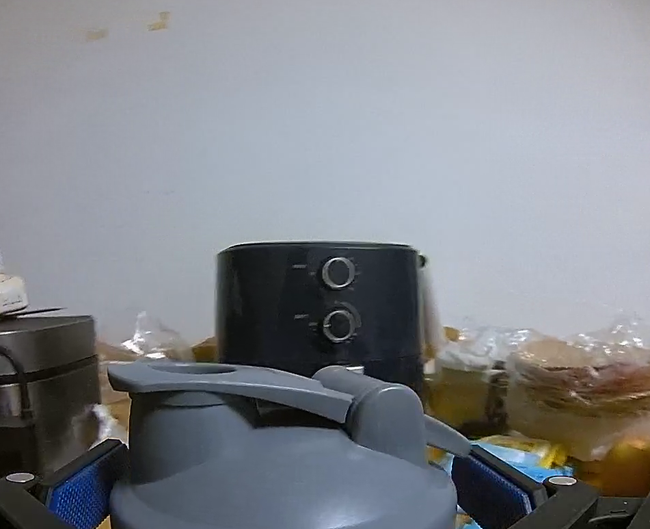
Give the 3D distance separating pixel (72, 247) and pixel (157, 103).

About 33.4 centimeters, straight-line.

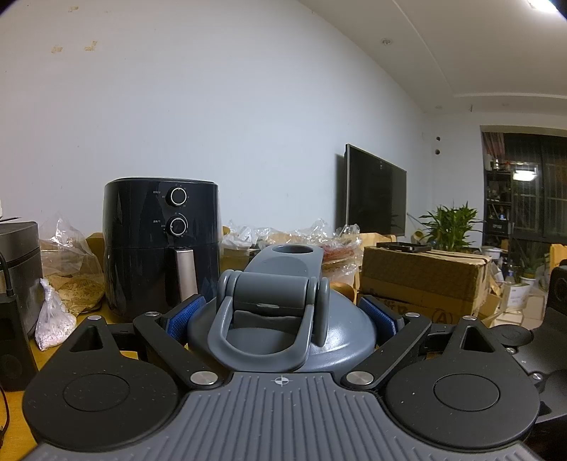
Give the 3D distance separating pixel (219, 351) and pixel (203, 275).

About 47.5 centimeters, straight-line.

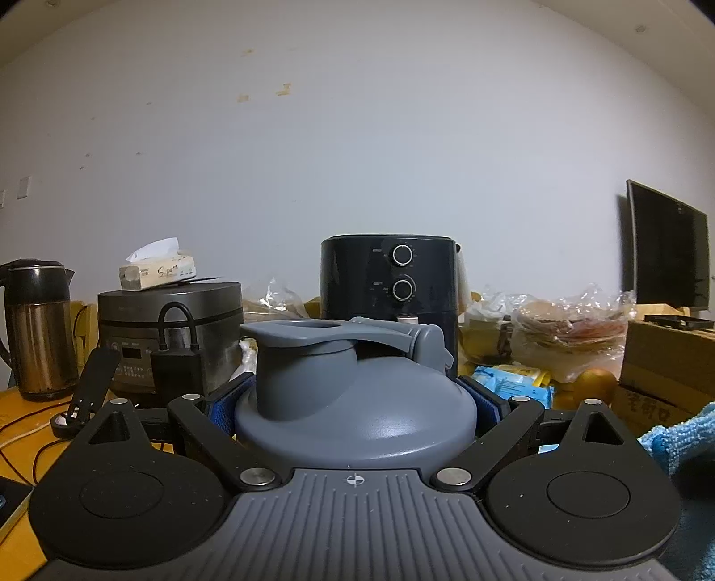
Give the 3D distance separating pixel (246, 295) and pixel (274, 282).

About 7.6 centimeters, straight-line.

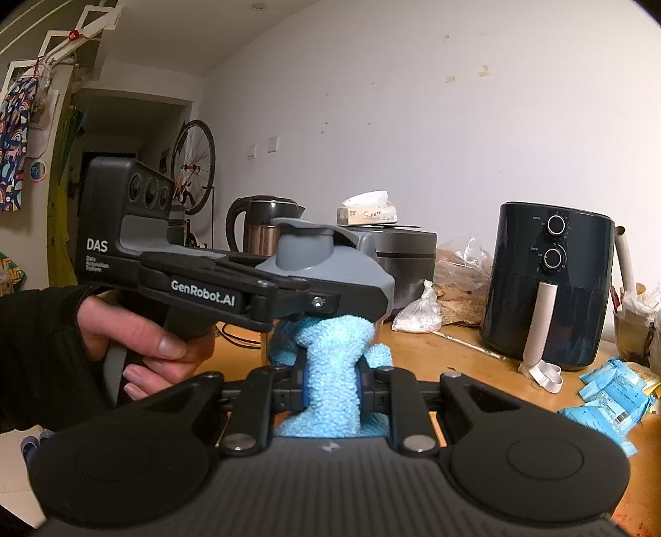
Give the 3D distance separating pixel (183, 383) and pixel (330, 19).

About 187.2 centimeters, straight-line.

